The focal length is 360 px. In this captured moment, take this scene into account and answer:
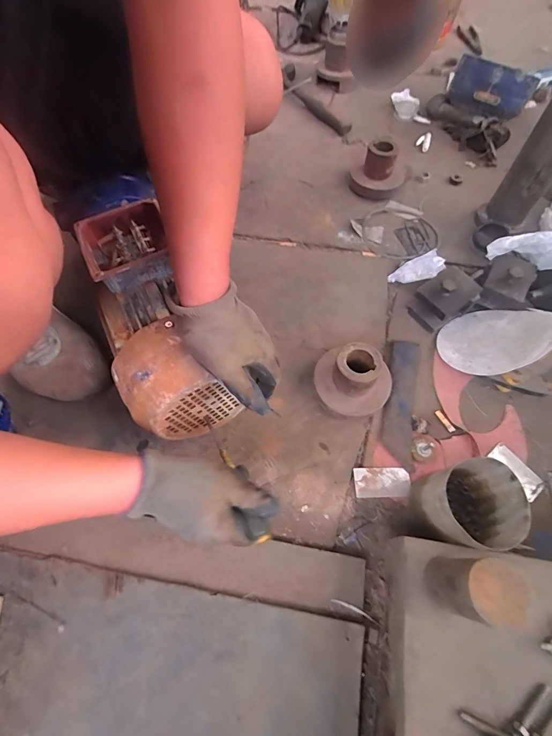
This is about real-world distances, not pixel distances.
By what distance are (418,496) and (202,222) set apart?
0.411 meters

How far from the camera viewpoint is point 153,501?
35.9cm

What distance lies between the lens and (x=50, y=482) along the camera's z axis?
1.059ft

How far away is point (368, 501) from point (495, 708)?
225 millimetres

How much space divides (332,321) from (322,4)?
133.6 centimetres

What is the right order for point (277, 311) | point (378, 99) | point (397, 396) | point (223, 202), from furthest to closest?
1. point (378, 99)
2. point (277, 311)
3. point (397, 396)
4. point (223, 202)

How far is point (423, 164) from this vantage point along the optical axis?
0.895m

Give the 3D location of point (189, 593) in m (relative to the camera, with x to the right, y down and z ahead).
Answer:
(-0.104, 0.274, 0.443)

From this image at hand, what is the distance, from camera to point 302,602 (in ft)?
1.451

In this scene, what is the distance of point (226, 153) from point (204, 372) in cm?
20.9

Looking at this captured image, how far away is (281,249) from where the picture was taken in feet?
2.380

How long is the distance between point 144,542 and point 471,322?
0.619 metres

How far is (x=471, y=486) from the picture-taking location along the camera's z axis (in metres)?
0.491

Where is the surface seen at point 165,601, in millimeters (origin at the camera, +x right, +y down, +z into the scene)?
(-132, 280, 437)

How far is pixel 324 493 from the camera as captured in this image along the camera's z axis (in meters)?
0.510

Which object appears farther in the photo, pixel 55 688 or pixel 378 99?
pixel 378 99

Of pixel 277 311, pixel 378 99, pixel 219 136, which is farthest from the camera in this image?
pixel 378 99

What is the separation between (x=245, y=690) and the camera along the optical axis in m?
0.401

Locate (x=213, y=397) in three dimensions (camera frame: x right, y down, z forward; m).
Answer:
(-0.077, 0.036, 0.447)

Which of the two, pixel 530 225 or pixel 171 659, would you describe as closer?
pixel 171 659

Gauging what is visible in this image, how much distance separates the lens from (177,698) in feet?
1.295

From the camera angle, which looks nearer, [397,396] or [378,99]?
[397,396]

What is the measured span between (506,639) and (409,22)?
128.9 cm
